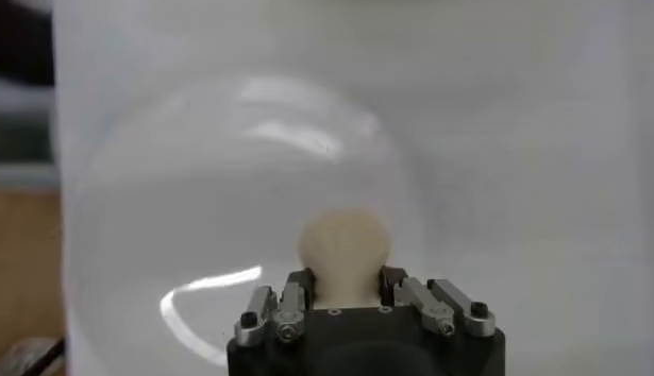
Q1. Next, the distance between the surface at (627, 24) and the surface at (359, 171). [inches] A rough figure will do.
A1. 13 inches

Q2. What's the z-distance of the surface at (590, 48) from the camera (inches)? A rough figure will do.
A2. 15 inches

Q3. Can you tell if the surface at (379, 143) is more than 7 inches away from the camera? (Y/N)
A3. Y

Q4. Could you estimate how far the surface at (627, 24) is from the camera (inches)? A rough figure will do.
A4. 15 inches

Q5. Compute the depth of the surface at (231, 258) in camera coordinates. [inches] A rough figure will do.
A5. 13 inches

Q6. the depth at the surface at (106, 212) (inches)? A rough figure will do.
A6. 12 inches

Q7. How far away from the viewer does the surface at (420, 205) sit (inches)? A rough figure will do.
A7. 14 inches

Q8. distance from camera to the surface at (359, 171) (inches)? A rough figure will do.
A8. 13 inches

